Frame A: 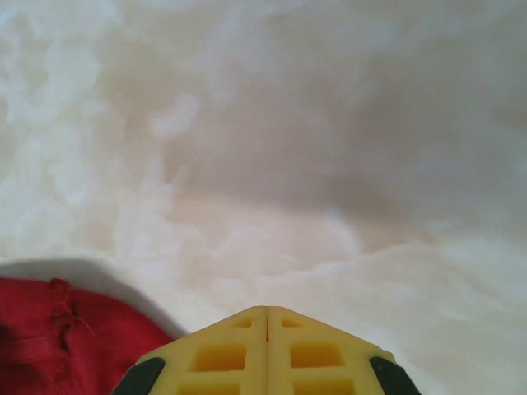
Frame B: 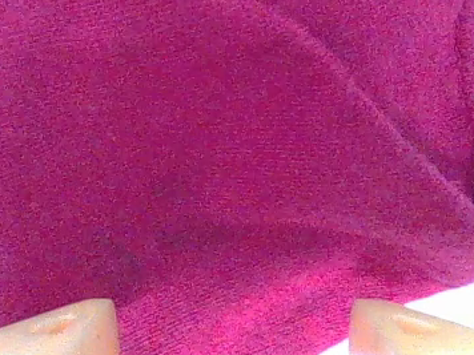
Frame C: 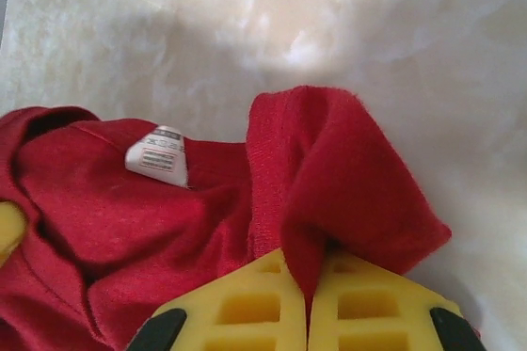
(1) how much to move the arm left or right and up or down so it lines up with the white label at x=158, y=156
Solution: You'd go 56 millimetres left and 0 millimetres up.
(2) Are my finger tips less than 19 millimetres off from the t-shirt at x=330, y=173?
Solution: No
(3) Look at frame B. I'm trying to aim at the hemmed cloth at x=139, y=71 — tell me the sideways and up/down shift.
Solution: Shift 17 millimetres left and 40 millimetres up.
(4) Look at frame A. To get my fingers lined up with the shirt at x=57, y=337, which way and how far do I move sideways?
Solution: About 92 millimetres left, I think.
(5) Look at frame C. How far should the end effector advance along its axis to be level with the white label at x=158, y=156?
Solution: Approximately 58 millimetres.
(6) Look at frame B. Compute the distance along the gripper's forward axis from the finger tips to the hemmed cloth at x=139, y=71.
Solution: Around 22 millimetres forward.
